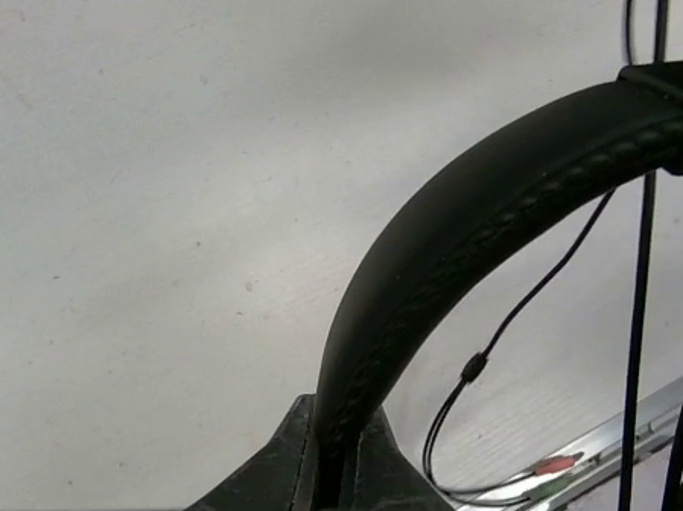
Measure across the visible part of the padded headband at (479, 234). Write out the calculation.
Actual size ≈ 7.4 cm
Opposite edges: (320, 378), (645, 87)
Apparent size = √((645 - 320)² + (378 - 87)²) = 436 px
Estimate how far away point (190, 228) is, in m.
0.409
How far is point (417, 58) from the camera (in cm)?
44.2
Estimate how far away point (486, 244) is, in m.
0.093
